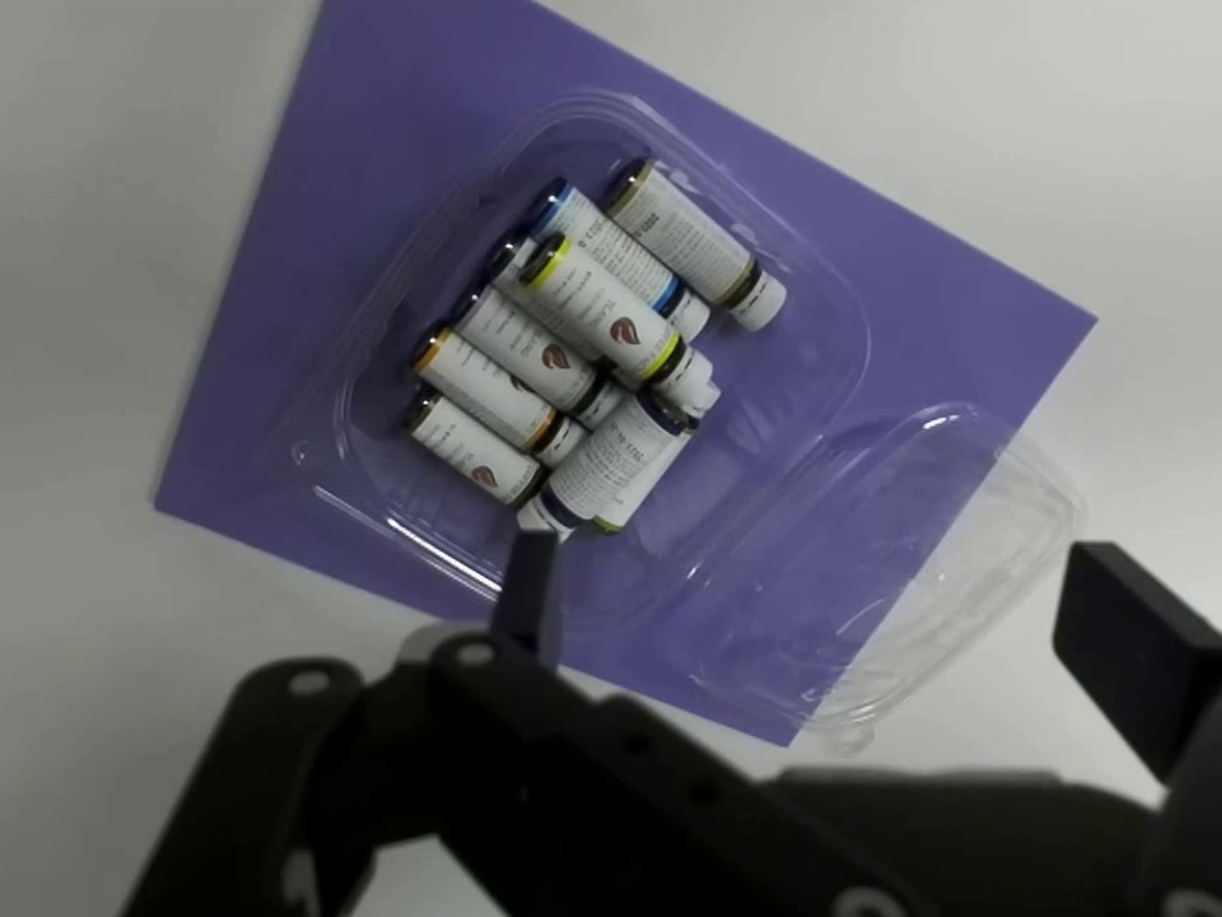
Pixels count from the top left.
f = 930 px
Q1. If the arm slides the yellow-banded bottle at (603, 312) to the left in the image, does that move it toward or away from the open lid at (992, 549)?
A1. away from

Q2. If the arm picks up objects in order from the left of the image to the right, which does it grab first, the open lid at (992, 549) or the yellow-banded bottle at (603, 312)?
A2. the yellow-banded bottle

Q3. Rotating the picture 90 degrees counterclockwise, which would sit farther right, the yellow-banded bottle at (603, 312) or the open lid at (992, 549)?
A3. the open lid

